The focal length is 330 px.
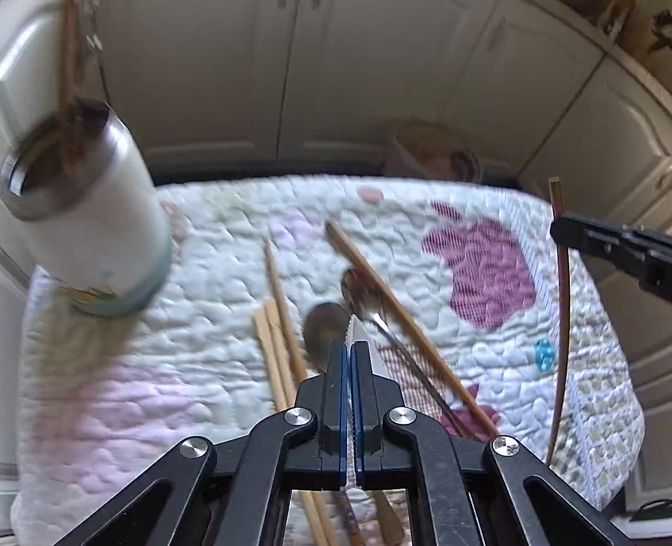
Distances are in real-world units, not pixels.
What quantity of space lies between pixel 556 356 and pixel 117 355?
1.239 feet

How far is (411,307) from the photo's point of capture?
26.4 centimetres

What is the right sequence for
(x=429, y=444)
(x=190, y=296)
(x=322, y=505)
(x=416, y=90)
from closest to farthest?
1. (x=429, y=444)
2. (x=322, y=505)
3. (x=190, y=296)
4. (x=416, y=90)

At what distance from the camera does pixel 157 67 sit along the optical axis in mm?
581

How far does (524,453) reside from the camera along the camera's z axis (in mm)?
59

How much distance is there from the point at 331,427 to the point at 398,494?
0.165 meters

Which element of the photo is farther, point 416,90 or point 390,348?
point 416,90

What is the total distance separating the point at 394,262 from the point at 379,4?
0.636 m

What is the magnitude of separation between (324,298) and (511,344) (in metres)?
0.171

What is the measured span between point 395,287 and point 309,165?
0.796 m

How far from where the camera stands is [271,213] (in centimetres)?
27.9

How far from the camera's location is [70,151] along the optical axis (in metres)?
0.126

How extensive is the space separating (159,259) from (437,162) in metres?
0.840

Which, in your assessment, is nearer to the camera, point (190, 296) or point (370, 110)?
point (190, 296)

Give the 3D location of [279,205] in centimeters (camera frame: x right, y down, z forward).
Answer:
(-4.9, -5.8, 28.3)

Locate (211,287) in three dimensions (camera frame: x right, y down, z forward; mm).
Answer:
(-94, 11, 238)

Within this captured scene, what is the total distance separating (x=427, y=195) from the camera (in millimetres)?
326

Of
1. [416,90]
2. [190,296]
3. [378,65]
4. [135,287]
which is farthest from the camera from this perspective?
[416,90]

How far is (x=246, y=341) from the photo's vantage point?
8.81 inches

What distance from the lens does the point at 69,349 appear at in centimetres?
18.8

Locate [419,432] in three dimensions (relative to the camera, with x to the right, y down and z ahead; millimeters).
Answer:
(19, 38, 71)

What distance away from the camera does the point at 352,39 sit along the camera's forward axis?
62.7cm

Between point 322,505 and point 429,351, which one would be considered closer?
point 322,505
